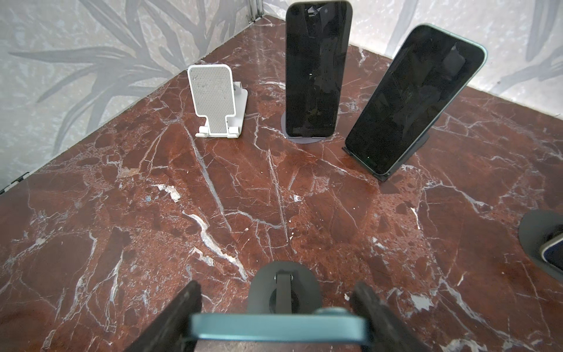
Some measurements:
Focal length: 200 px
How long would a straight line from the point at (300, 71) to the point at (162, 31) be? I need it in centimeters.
39.3
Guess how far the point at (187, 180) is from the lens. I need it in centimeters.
30.5
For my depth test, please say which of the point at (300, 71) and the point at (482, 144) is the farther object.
point at (482, 144)
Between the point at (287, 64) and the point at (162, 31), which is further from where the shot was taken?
point at (162, 31)
